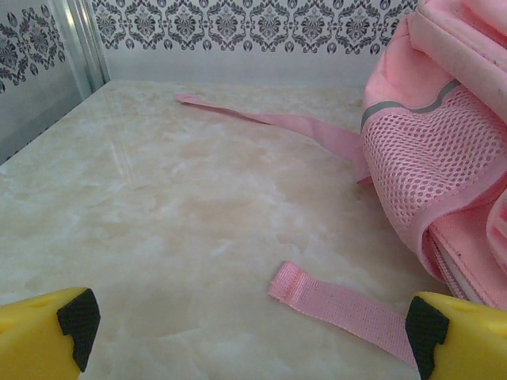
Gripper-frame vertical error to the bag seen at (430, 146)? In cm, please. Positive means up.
2
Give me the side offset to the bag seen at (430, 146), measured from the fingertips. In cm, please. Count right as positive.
10
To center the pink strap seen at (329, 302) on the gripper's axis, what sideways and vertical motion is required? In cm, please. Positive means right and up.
5, -6
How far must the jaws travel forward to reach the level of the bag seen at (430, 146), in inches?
4
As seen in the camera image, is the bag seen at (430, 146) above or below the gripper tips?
above
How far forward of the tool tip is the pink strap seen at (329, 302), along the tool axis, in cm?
6
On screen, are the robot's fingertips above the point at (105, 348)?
yes
